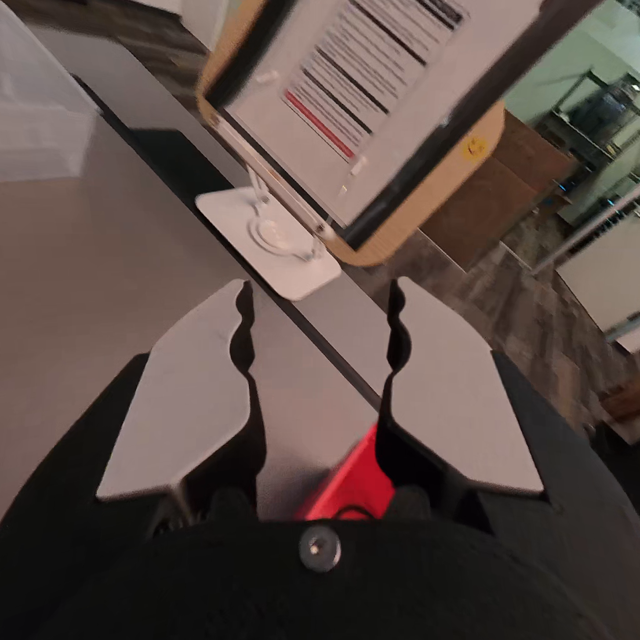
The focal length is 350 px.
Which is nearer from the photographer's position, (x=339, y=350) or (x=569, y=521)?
(x=569, y=521)

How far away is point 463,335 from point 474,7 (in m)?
0.399

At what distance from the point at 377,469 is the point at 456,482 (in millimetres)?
326

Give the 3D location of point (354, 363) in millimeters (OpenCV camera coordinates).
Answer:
(52, 60, 513)

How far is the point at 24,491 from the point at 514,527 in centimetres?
8.2

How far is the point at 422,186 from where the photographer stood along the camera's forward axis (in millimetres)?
381

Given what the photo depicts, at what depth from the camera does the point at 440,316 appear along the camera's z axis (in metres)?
0.104

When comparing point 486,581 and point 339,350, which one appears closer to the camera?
point 486,581

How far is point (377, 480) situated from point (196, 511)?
33.7 centimetres

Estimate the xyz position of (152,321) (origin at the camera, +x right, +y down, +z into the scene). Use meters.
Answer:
(-0.184, 0.000, 0.395)

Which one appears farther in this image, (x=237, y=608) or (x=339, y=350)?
(x=339, y=350)

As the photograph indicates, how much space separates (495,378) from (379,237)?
343mm

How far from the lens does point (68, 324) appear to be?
1.144 feet

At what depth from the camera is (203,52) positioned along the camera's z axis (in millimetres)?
2796

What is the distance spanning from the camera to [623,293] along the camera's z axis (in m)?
3.444

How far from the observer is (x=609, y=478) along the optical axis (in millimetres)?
63

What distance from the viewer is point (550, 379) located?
2357mm

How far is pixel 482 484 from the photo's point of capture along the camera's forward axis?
6.3 cm

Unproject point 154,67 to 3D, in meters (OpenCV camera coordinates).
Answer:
(-1.069, -1.655, 2.239)

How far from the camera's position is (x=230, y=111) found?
1.432 ft

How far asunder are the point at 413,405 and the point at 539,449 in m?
0.024
